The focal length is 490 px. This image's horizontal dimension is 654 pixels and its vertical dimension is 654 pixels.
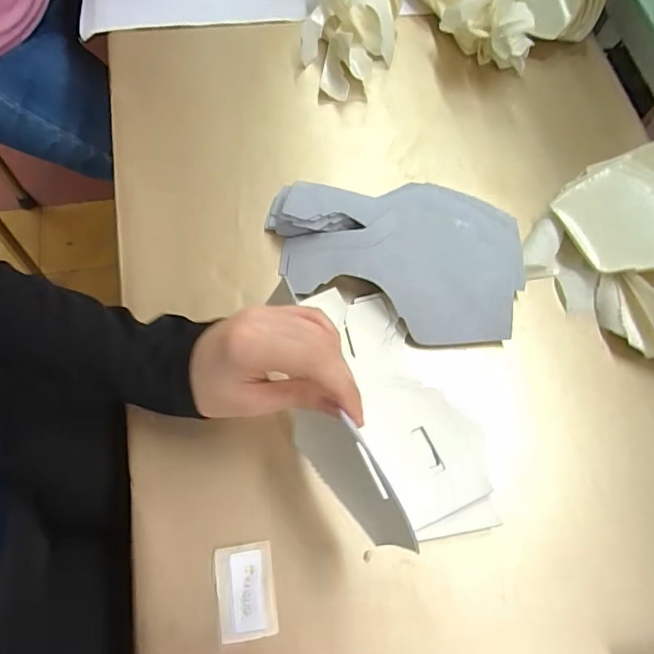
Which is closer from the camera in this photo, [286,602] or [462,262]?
[286,602]

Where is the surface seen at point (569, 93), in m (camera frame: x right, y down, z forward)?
(0.248, -0.239, 0.498)

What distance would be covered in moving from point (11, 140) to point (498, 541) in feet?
2.460

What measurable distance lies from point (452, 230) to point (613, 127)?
0.238 meters

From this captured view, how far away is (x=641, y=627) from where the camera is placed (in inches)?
12.95

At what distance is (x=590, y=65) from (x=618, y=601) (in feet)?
1.648

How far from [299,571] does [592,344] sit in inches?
11.52

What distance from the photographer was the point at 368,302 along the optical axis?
1.296 ft

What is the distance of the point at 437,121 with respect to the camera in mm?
469

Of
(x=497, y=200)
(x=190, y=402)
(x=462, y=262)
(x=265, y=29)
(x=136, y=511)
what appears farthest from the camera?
(x=265, y=29)

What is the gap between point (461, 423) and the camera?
1.203ft

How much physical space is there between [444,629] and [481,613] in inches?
1.10

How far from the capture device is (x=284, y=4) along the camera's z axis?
0.512 m

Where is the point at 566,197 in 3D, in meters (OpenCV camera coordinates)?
(0.203, -0.109, 0.414)

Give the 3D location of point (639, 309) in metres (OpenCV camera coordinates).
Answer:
(0.247, -0.014, 0.385)

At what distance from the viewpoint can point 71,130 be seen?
63.6 cm

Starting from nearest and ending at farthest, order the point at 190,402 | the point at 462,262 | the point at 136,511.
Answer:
the point at 190,402 < the point at 136,511 < the point at 462,262

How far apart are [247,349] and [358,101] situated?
32.9cm

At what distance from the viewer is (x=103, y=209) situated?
1.187m

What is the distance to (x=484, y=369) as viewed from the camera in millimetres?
389

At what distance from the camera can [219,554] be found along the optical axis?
0.321 m

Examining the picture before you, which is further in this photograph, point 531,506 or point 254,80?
point 254,80
